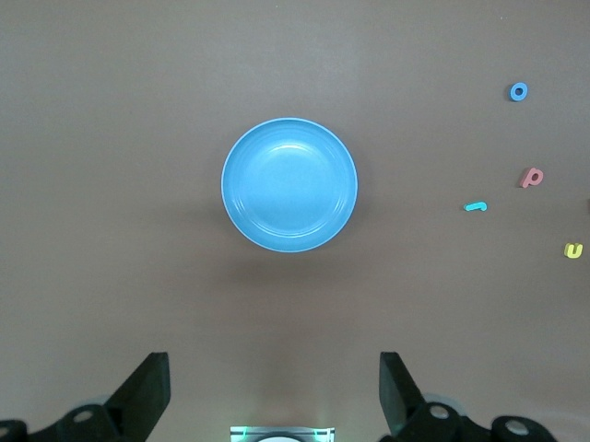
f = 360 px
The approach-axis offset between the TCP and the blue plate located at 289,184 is 15.1 inches.
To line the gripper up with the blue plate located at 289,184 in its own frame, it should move 0.1 inches to the left and 3.5 inches up.
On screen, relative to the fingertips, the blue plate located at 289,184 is higher.
